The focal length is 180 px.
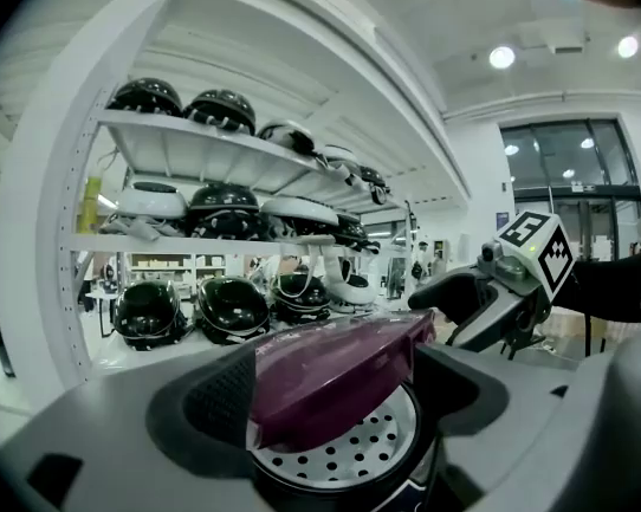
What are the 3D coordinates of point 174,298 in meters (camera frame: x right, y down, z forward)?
(-0.725, 0.206, 0.751)

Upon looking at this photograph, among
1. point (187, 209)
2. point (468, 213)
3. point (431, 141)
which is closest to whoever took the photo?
point (187, 209)

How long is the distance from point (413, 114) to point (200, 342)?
236.2 centimetres

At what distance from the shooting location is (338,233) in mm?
1006

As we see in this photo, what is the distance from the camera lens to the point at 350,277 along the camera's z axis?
1.240 m

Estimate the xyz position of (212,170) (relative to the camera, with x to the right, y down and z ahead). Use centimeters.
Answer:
(-61.4, -47.7, 88.6)

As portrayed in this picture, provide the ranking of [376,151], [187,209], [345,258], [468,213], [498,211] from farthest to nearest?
[468,213] → [498,211] → [376,151] → [345,258] → [187,209]

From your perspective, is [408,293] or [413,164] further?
[413,164]

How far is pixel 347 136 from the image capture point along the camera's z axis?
6.456ft

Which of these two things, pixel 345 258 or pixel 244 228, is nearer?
pixel 244 228

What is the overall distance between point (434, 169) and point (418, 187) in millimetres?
1313

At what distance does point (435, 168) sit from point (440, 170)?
0.108 metres

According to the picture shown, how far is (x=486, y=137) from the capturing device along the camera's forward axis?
270.3 cm

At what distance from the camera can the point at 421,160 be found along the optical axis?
6.250 ft

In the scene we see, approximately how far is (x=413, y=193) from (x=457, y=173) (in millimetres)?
1217

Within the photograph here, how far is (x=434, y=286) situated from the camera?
0.216m

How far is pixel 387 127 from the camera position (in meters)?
1.454

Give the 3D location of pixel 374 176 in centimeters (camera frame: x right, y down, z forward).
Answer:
(37.4, -56.7, 117.5)

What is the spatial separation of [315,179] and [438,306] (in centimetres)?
97.7

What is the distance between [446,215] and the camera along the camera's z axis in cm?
375.9

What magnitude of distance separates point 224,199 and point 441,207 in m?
4.813

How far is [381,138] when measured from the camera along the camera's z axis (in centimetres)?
192.8

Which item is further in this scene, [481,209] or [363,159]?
[481,209]
